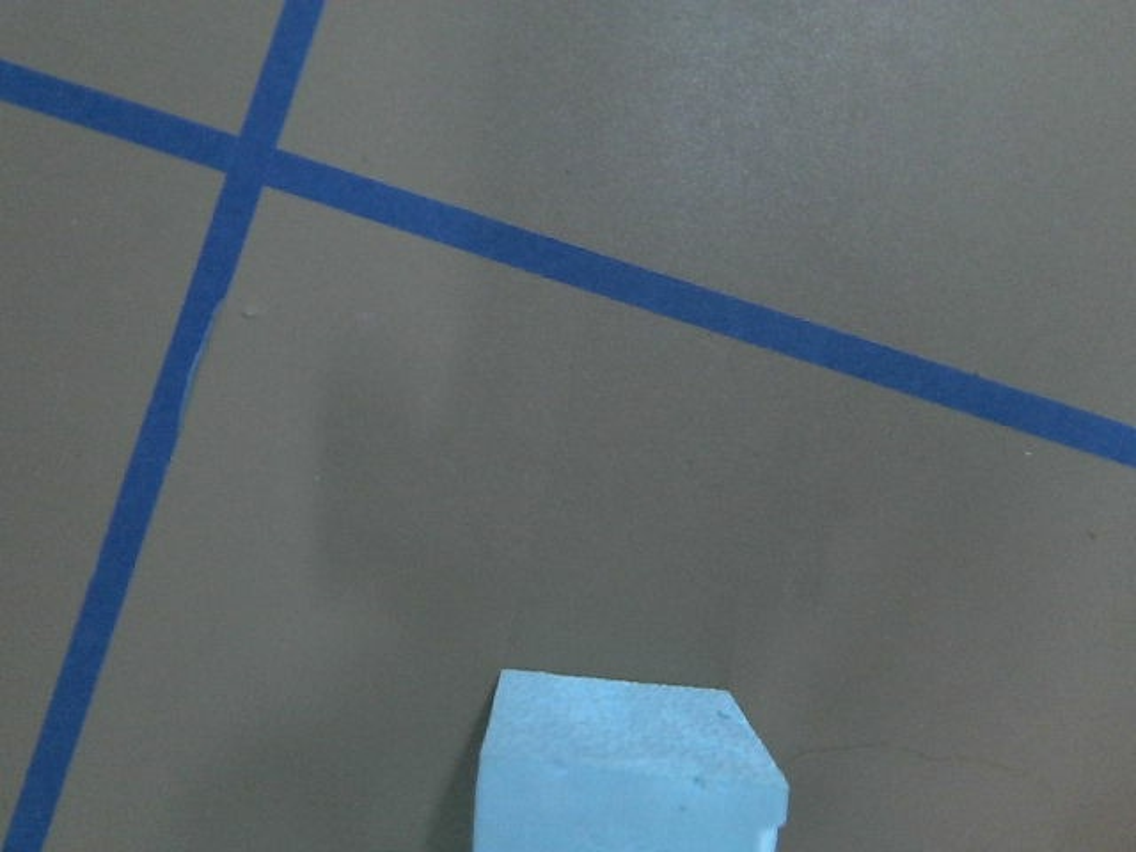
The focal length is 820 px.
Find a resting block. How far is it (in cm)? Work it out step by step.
Position in the image: (593, 764)
Edges: (480, 760), (771, 760)
Apparent size = 771 - 480 = 291 px
Physical size ≈ 5.9 cm
Distance from the camera = focal length × physical size / apparent size = 820 × 5.9 / 291 = 16.6 cm
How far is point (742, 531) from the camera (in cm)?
21.3
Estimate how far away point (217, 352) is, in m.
0.212
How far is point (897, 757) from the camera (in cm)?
21.3
